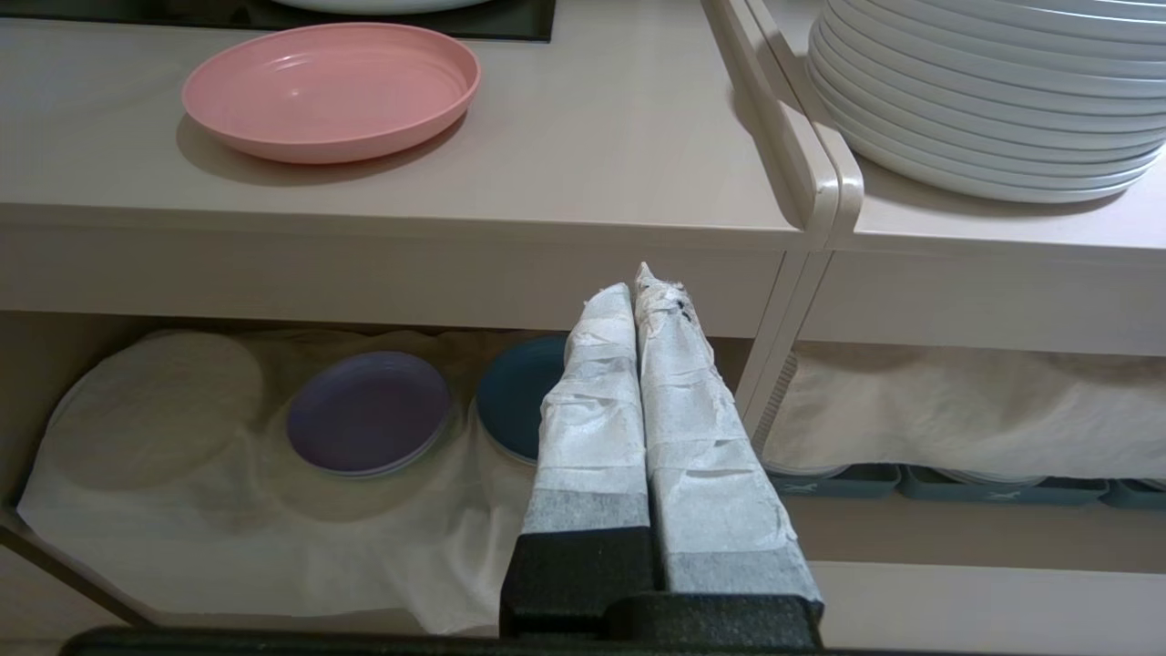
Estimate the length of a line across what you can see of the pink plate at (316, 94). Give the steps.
True size ≈ 19.1 cm
Edges: (185, 106), (479, 80)
Apparent size = √((479 − 185)² + (106 − 80)²) = 295 px
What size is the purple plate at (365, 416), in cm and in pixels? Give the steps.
True size ≈ 19.2 cm
Edges: (290, 441), (447, 389)
Apparent size = √((447 − 290)² + (441 − 389)²) = 165 px
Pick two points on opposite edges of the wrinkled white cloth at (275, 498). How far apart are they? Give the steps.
True size ≈ 40.0 cm
Edges: (275, 615), (276, 332)
Apparent size = √((276 − 275)² + (615 − 332)²) = 283 px
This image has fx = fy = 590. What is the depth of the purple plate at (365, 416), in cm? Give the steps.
Depth = focal length × true size ÷ apparent size = 590 × 19.2 ÷ 165 = 68.7 cm
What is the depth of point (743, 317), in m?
0.405
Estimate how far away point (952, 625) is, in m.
0.831
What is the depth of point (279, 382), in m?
0.783
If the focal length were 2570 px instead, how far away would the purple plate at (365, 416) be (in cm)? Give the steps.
Depth = focal length × true size ÷ apparent size = 2570 × 19.2 ÷ 165 = 299.1 cm
